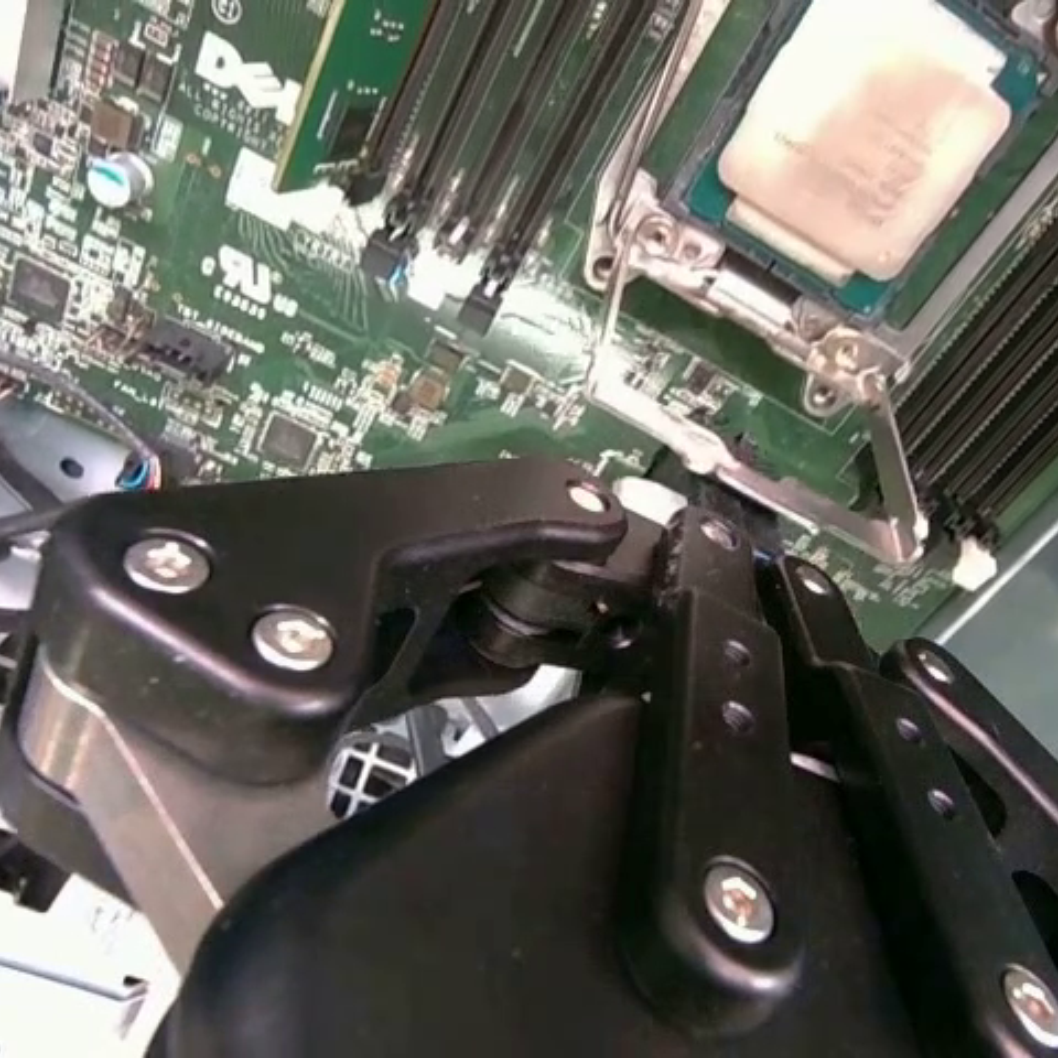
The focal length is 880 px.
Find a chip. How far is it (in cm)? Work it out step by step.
Location: (38, 292)
Edges: (8, 282), (67, 301)
Span in pixels = sqrt((67 - 8)**2 + (301 - 282)**2) = 62 px
True span ~ 1.2 cm
Depth = focal length * true span / span in pixels = 880 * 1.2 / 62 = 17.0 cm
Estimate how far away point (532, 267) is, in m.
0.181
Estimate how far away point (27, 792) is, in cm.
7.4
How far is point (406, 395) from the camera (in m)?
0.198
